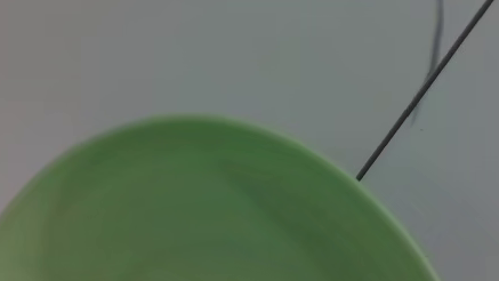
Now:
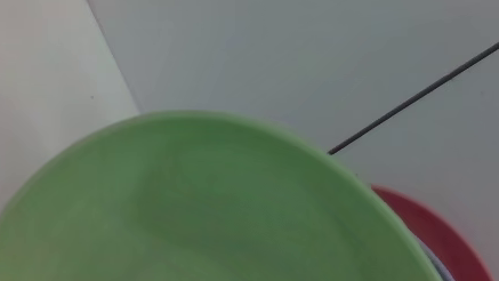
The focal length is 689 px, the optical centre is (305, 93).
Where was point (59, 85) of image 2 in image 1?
out of view
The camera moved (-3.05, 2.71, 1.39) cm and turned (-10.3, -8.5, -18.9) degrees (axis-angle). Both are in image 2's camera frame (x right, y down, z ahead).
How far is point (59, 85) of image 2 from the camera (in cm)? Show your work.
Same point in image 1: out of view, so can't triangulate
Depth by eye ≈ 54.5 cm
